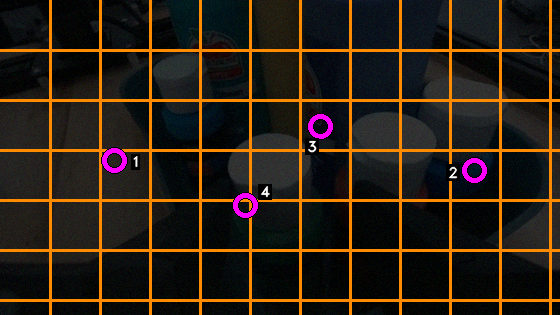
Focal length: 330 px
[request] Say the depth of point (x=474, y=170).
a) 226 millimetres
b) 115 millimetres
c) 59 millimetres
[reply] b) 115 millimetres
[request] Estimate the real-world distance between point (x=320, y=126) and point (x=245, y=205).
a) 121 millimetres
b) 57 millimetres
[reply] b) 57 millimetres
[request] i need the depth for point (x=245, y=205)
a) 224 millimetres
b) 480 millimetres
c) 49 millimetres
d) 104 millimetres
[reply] d) 104 millimetres
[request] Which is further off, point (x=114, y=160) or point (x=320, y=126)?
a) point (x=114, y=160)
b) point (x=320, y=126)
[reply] a) point (x=114, y=160)
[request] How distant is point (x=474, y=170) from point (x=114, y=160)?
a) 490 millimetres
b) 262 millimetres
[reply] b) 262 millimetres
